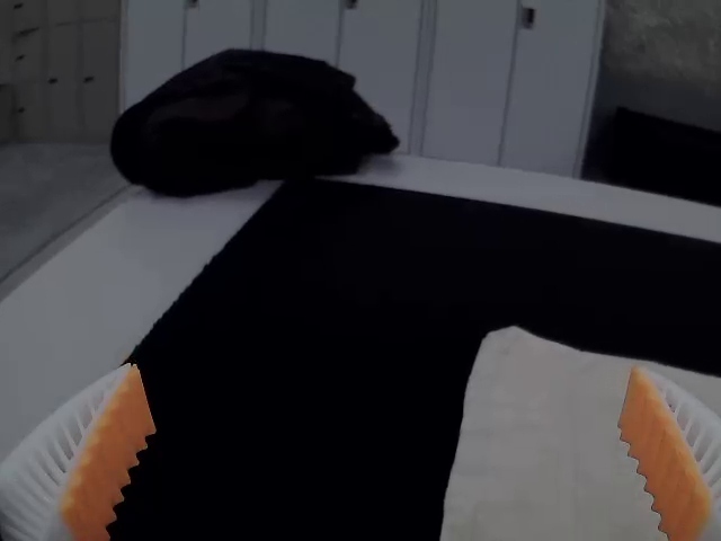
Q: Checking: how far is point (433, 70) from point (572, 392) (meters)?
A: 3.14 m
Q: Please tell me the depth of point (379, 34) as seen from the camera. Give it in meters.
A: 3.28 m
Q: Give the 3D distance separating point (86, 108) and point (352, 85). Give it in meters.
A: 3.65 m
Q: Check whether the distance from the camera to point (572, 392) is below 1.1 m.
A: yes
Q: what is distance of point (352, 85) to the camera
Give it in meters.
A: 0.98 m
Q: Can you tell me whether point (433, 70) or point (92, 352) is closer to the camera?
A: point (92, 352)
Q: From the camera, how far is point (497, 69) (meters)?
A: 3.28 m
